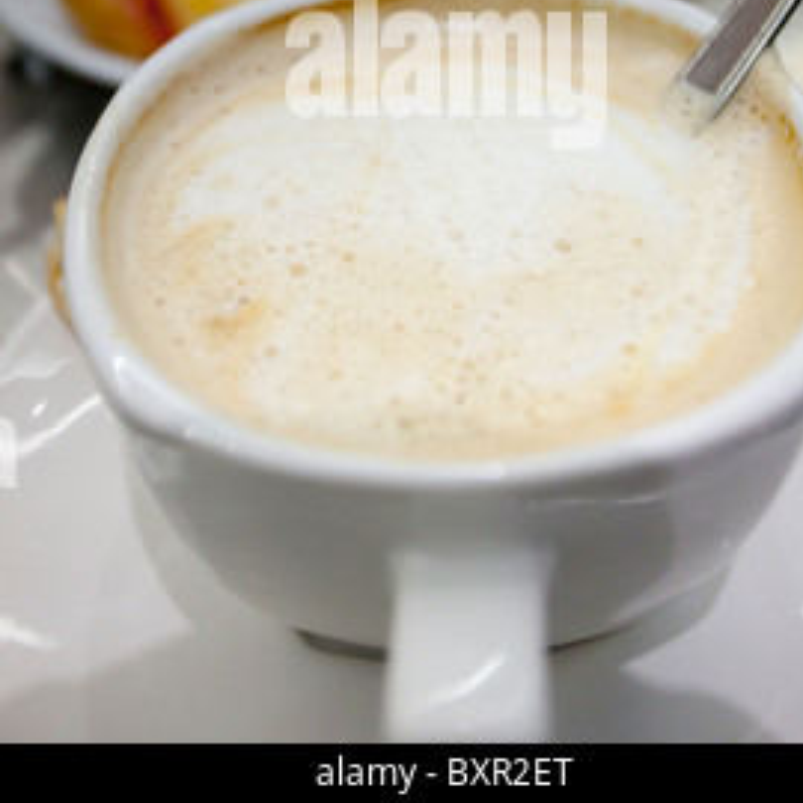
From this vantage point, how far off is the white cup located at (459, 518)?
approximately 255 mm
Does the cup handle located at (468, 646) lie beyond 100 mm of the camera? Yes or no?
yes
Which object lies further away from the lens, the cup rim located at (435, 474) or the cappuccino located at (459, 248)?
the cappuccino
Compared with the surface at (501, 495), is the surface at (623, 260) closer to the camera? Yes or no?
no
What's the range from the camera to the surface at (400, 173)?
approximately 308 mm
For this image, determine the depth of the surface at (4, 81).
approximately 463 mm
